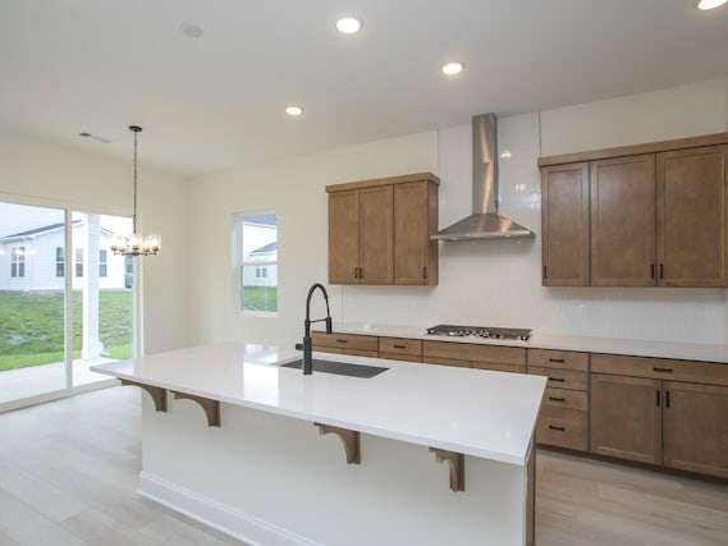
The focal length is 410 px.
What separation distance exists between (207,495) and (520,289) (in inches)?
116

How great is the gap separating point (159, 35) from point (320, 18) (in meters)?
1.01

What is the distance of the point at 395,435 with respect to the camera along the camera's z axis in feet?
4.47

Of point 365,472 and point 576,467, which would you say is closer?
point 365,472

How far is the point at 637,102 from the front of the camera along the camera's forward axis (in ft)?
10.8

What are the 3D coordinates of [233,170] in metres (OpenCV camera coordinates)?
(-1.81, -1.42, 5.65)

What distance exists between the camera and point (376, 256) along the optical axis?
13.4ft

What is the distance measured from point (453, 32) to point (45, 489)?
12.9ft

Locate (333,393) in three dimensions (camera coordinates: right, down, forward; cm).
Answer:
(-14, 53, 180)

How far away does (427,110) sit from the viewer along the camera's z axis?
3.63 m

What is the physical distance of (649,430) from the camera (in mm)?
2785

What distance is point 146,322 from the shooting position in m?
5.50

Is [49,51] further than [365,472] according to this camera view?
Yes

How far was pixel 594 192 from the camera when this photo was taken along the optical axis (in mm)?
3140

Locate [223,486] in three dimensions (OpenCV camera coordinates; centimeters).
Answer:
(-78, 119, 227)

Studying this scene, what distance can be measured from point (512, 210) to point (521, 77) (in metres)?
1.17

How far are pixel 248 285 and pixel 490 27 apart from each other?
4.41 meters

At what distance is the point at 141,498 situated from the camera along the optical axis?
8.45 ft

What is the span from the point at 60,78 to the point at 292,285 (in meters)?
2.97

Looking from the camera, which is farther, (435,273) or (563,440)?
(435,273)

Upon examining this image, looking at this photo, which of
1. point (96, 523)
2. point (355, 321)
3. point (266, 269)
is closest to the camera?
point (96, 523)

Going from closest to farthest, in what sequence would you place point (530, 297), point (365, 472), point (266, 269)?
point (365, 472) < point (530, 297) < point (266, 269)

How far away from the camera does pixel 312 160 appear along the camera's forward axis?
494 cm
